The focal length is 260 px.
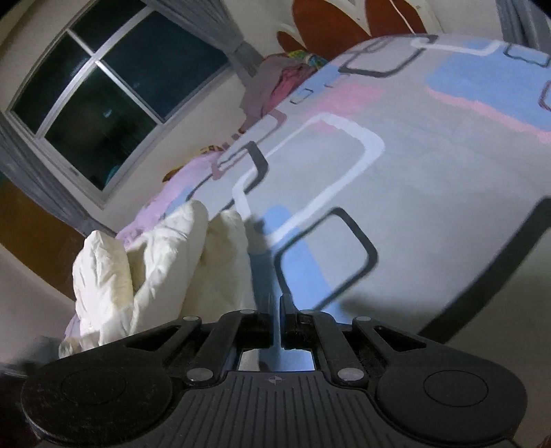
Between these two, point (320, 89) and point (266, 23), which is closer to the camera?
point (320, 89)

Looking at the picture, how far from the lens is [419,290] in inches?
8.64

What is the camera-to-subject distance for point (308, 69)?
1.250 metres

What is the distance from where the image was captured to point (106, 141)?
1.652m

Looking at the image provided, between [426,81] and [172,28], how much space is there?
1944 mm

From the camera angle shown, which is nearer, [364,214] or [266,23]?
[364,214]

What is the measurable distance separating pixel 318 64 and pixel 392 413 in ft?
5.348

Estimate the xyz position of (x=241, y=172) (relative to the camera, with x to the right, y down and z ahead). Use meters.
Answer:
(-0.084, -0.163, 0.606)

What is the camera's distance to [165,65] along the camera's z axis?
1514 millimetres

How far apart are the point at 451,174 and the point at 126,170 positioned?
2160 mm

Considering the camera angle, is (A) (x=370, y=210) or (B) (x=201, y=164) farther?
(B) (x=201, y=164)

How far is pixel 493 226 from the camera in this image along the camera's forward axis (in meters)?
0.195

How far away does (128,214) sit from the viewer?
1941 millimetres

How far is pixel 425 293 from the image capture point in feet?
0.704

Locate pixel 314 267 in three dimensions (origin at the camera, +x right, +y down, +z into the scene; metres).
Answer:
(0.046, 0.034, 0.314)

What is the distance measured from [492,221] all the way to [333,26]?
1.298 meters

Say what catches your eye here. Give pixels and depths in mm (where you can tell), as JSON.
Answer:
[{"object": "dark window", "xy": [96, 103]}, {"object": "bedsheet", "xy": [396, 172], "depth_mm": 317}]

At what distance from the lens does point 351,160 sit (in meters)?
0.383
